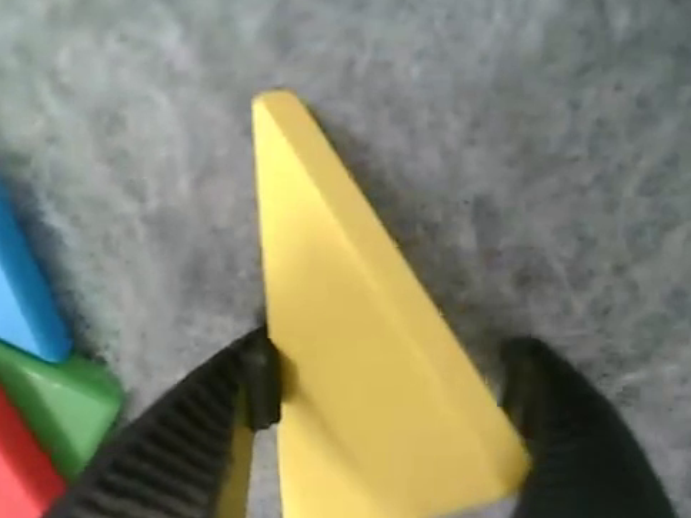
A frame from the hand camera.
Along the camera's viewing axis, the surface at (172, 50) is 9 centimeters out.
Along the camera's viewing axis, the yellow triangle at (327, 290) is 10 centimeters out.
Along the camera's viewing axis, the surface at (517, 204) is 10 centimeters out.
Along the camera's viewing axis, the surface at (142, 126) is 10 centimeters out.
Along the camera's viewing axis, the surface at (254, 336) is 11 centimeters out.
Along the camera's viewing axis, the surface at (253, 139) is 10 centimeters out.
In this image, the depth of the surface at (3, 331) is roughly 11 centimeters.
The estimated depth of the surface at (631, 201) from the camera is 10 centimeters.
